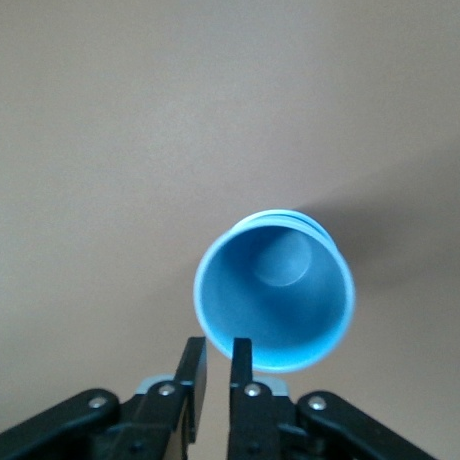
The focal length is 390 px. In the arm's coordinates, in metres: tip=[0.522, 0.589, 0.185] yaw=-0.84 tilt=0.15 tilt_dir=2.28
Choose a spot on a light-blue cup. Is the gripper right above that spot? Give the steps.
Light-blue cup: pixel (274, 280)
Going straight down, the gripper lands at: (263, 267)
Gap right in the picture ~ 0.009 m
Gap up in the picture ~ -0.011 m
Picture right, in the arm's axes = (cos(yaw), sin(yaw)) = (cos(-0.84), sin(-0.84)) = (0.667, -0.745)
Picture up, in the arm's axes = (-sin(yaw), cos(yaw)) = (0.745, 0.667)
Move = gap right * picture right + gap up * picture up = 0.009 * (0.667, -0.745) + (-0.011) * (0.745, 0.667) = (-0.002, -0.014) m
Target = tip + move = (0.522, 0.589) + (-0.002, -0.014) = (0.520, 0.575) m
Length of the move = sqrt((-0.002)**2 + (-0.014)**2) = 0.014 m
Lined up (within 0.02 m)? 0.014 < 0.02, so yes
